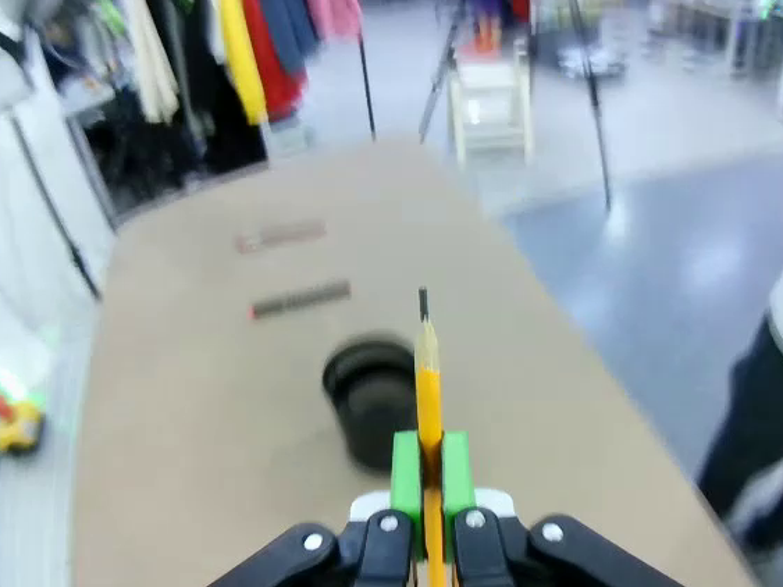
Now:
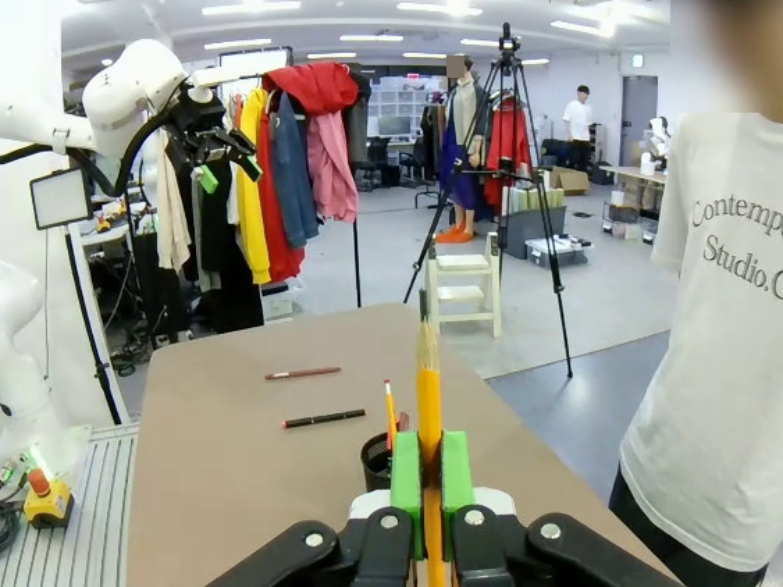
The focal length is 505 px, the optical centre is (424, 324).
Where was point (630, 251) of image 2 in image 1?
[670, 67]
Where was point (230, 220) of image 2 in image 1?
[216, 61]
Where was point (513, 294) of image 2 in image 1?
[546, 113]
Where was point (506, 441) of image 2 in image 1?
[533, 325]
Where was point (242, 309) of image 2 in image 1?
[242, 150]
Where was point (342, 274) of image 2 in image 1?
[359, 98]
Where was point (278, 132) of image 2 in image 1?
out of view
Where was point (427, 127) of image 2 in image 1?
out of view
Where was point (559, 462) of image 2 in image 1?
[602, 360]
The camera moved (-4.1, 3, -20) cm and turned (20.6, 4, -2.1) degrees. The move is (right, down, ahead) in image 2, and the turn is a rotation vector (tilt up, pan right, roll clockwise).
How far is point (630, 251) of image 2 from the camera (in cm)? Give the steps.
Same point in image 1: (670, 67)
Lens distortion: too large to triangulate
Depth by eye ≈ 464.9 cm
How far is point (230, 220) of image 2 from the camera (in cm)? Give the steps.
Same point in image 1: (216, 61)
Lens distortion: too large to triangulate
Depth by eye ≈ 187.6 cm
